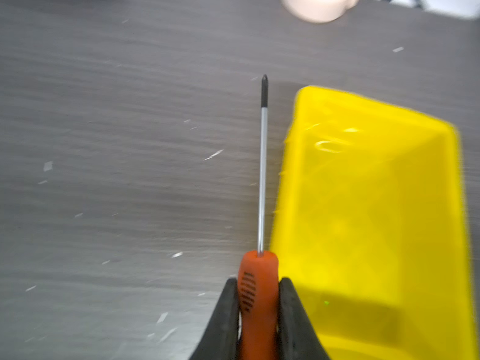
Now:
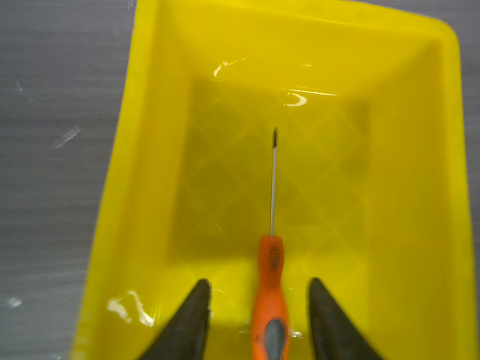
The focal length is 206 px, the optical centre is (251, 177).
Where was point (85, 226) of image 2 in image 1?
[221, 211]
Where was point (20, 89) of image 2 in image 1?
[187, 121]
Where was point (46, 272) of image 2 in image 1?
[197, 236]
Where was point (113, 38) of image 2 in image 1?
[242, 98]
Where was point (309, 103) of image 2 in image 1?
[361, 154]
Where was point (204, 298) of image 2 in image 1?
on the gripper
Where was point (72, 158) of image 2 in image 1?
[216, 167]
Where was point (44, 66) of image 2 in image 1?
[202, 109]
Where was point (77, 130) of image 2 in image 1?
[219, 151]
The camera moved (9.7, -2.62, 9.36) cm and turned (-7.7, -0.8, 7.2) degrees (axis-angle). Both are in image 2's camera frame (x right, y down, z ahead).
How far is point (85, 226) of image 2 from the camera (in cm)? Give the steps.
Same point in image 1: (221, 211)
Lens distortion: small
With the camera's turn undone = (221, 211) rotated by (7.7, 0.8, -7.2) degrees = (227, 186)
Shift in x = 227 - 85 = 142 px
Pixels from centre = 227 - 251 = -24 px
Depth = (focal length * move right - pixels from centre * move ahead) / shift = (206 * 9.7 - (-24) * 9.36) / 142 = (1998.2 - (-224.64)) / 142 = 2222.84 / 142 = 15.7 cm
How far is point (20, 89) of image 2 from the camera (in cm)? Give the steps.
Same point in image 1: (187, 121)
Lens distortion: small, but non-square pixels can throw off triangulation
Depth: about 16.6 cm
